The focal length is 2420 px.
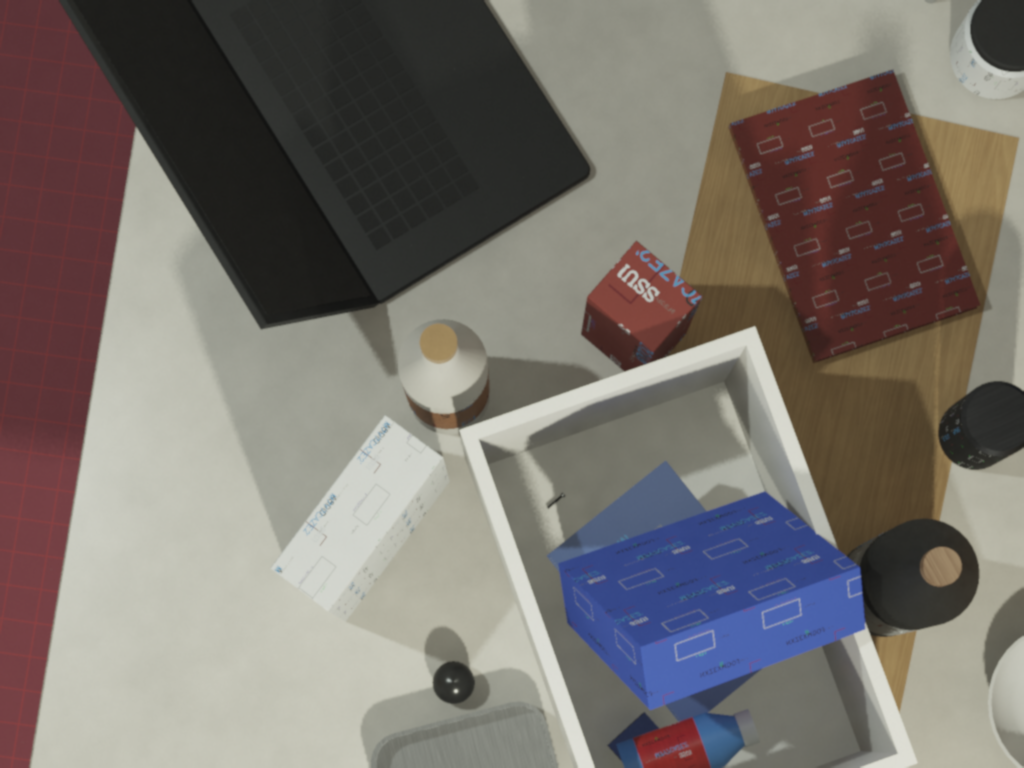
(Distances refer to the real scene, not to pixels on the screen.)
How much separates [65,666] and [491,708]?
389mm

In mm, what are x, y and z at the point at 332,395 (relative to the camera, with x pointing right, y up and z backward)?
(-165, -11, -2223)

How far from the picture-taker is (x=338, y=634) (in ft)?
7.19

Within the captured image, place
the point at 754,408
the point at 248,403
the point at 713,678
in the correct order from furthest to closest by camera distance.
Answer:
the point at 248,403, the point at 754,408, the point at 713,678

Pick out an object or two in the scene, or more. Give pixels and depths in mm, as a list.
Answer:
- laptop (333,136): 2245 mm
- bottle (691,742): 2029 mm

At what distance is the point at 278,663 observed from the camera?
7.180 ft

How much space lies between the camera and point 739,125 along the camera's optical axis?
2.24 m

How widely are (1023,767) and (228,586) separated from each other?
0.73 metres

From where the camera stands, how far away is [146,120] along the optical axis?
2.06 meters

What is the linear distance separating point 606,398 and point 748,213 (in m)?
0.31

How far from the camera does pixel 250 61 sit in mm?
2255

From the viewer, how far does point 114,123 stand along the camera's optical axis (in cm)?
316.9

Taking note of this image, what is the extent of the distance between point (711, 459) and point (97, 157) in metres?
1.25

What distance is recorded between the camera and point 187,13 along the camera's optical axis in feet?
7.34

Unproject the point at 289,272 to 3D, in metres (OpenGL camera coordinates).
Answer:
(-0.194, 0.097, -2.111)

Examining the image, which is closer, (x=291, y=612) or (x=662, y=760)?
(x=662, y=760)

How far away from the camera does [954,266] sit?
2.22m

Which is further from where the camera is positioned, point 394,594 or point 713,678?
point 394,594
